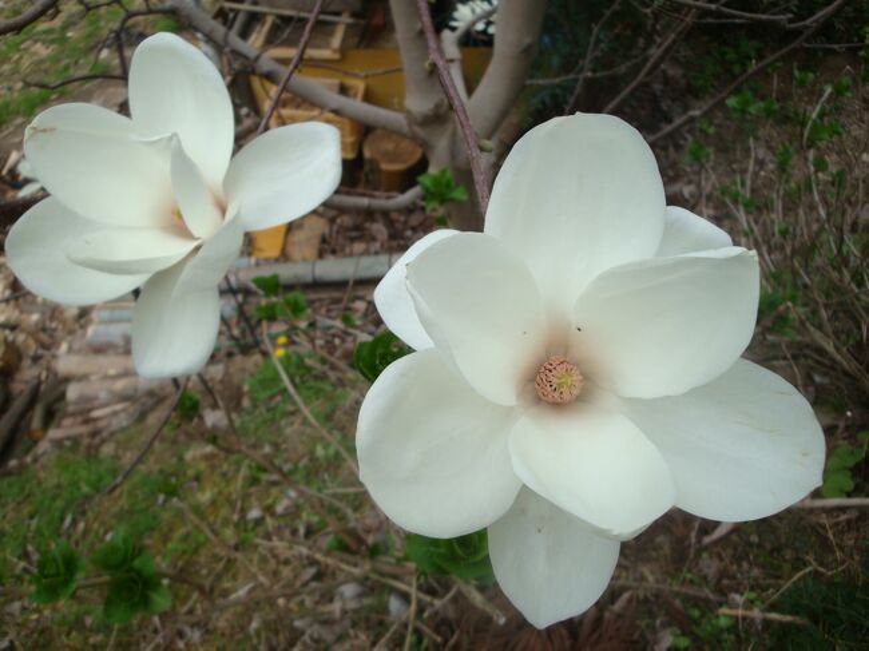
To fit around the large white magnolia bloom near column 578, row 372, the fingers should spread 14.7 cm.
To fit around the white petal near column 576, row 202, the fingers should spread 5.1 cm.
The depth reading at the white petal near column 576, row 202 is 26.6 cm.
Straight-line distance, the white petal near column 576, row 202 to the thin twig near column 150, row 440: 20.3 cm.
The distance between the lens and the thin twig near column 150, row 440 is 36.6 cm.
